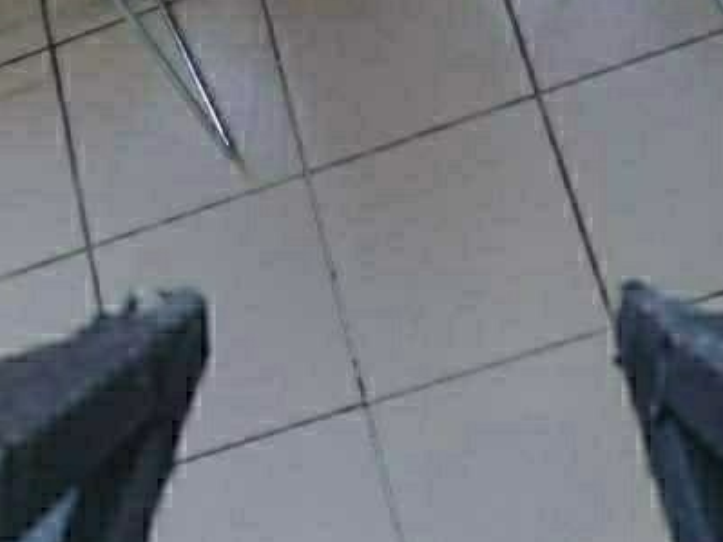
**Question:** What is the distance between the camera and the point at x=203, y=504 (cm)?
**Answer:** I'd estimate 130.2 cm.

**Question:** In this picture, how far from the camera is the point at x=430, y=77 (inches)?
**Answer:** I'd estimate 53.6 in.

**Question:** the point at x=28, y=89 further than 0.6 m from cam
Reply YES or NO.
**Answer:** YES

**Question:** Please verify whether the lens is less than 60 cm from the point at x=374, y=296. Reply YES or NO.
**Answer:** NO

